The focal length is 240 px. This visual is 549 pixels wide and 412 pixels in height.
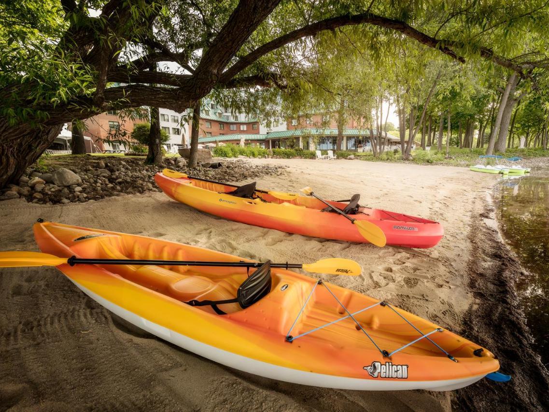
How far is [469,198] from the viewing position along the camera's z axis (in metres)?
8.04

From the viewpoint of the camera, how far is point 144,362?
192 centimetres

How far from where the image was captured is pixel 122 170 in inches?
304

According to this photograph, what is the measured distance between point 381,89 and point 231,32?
621 cm

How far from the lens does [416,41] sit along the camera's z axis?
4.41m

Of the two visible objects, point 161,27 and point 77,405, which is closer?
point 77,405

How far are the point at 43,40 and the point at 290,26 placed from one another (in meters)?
4.94

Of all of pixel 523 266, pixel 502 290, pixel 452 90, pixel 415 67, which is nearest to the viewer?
pixel 502 290

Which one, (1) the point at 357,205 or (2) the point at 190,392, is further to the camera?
(1) the point at 357,205

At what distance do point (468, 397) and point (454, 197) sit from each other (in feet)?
26.6

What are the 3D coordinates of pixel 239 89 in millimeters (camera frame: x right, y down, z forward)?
(-1110, -3747, 7889)

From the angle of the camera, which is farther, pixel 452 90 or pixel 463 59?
pixel 452 90

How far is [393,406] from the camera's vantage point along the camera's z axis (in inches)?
64.2

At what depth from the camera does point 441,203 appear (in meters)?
7.16

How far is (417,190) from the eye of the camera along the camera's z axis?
8526 millimetres

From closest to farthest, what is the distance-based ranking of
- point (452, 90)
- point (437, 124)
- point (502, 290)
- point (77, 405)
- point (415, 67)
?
1. point (77, 405)
2. point (502, 290)
3. point (415, 67)
4. point (452, 90)
5. point (437, 124)

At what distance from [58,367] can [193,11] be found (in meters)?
7.77

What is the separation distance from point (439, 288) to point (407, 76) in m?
4.24

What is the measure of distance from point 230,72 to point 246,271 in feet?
14.5

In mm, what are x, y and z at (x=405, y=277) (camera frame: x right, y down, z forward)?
(1810, 974, 3248)

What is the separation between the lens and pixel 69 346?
6.73 feet

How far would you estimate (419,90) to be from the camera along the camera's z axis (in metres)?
15.3

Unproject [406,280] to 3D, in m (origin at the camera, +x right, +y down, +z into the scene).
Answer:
(1.78, 0.99, 3.16)
